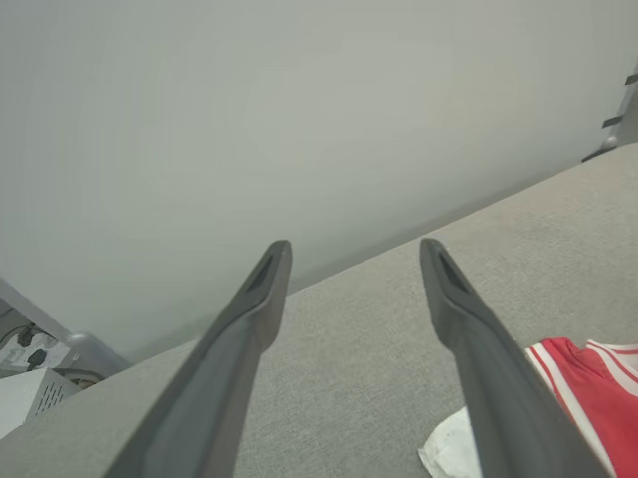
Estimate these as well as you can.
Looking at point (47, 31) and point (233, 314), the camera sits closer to point (233, 314).
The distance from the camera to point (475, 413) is 6.6 cm.
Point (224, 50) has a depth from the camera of 37.6 cm.
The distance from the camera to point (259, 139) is 45.6 cm.
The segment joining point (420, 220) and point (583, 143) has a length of 42.4 cm.
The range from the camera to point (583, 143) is 67.0 cm.
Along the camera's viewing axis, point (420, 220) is 66.0 cm out.
